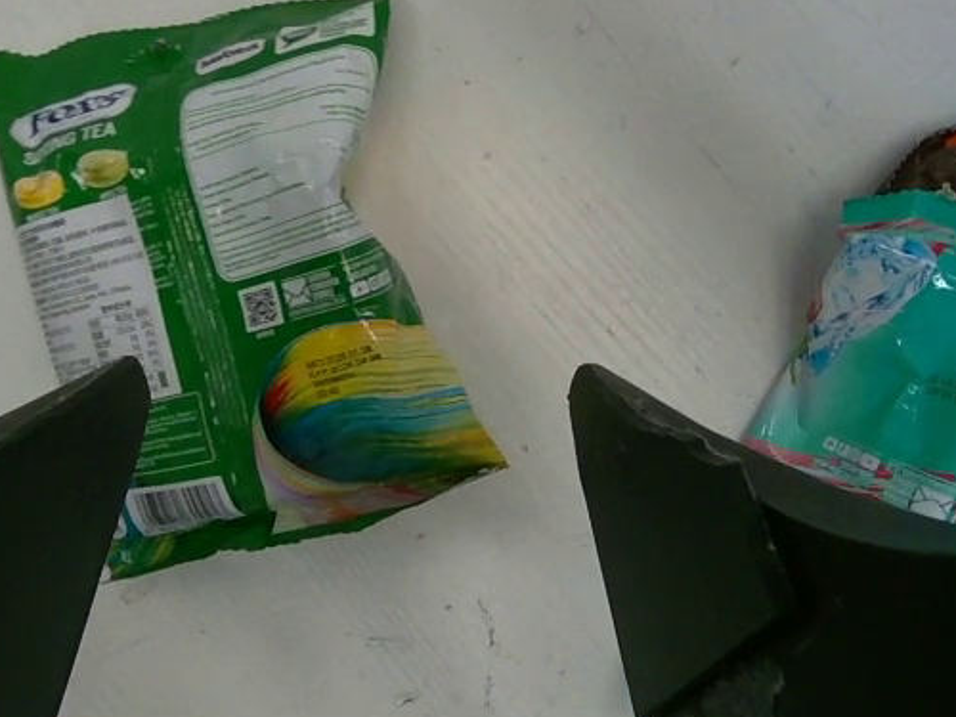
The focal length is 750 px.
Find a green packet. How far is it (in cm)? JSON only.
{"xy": [194, 243], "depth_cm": 20.8}
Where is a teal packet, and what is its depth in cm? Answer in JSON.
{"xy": [882, 406], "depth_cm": 20.0}
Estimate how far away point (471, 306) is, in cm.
23.5
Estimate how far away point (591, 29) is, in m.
0.230
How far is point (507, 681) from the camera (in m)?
0.236
